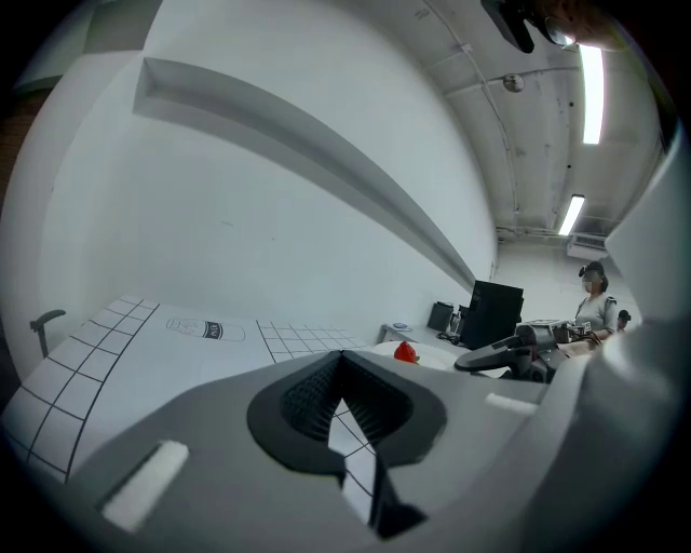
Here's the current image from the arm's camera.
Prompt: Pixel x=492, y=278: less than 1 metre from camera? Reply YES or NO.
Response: NO

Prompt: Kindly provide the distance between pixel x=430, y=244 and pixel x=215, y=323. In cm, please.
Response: 140.7 centimetres

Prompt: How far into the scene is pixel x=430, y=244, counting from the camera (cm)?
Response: 123.0 centimetres

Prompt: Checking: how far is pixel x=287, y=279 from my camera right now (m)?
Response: 0.608 metres

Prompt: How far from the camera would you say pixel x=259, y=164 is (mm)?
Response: 468 millimetres

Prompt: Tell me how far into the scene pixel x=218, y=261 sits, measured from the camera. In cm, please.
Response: 45.4 centimetres

